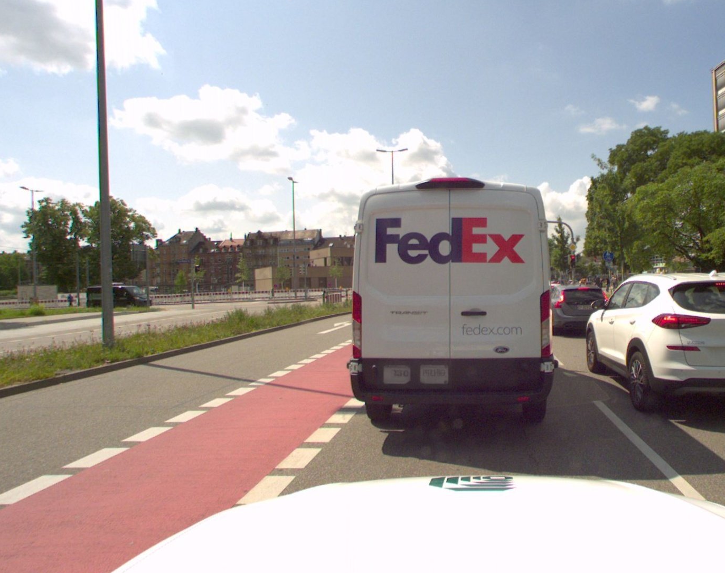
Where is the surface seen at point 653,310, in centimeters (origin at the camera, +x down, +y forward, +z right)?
(27, 540, 338)

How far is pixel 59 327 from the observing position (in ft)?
84.3

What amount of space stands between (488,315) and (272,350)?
853cm

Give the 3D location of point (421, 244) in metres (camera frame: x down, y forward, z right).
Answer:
(-0.40, 4.91, 0.61)

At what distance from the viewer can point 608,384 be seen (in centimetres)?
708

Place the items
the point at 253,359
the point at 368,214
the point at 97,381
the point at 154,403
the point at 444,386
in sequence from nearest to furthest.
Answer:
1. the point at 444,386
2. the point at 368,214
3. the point at 154,403
4. the point at 97,381
5. the point at 253,359

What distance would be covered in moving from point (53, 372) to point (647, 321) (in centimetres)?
906

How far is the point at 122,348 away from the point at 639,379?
9781 mm

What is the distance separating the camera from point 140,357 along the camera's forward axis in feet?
36.8

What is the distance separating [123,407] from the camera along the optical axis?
7194mm

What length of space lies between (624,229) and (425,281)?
15.6 meters

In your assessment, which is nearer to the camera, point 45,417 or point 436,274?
point 436,274

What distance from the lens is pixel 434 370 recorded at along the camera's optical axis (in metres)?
4.84

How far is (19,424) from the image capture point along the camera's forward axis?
21.7 feet

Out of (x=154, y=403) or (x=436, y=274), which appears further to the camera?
(x=154, y=403)

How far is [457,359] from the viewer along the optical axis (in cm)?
472

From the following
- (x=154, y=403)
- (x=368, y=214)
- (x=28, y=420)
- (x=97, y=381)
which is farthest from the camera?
(x=97, y=381)

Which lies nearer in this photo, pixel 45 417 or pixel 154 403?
pixel 45 417

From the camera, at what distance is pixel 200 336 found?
547 inches

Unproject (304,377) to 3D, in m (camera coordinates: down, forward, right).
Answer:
(1.46, 8.65, -0.82)

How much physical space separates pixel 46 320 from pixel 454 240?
27793 millimetres

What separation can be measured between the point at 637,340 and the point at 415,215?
9.68 feet

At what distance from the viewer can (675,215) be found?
92.5 ft
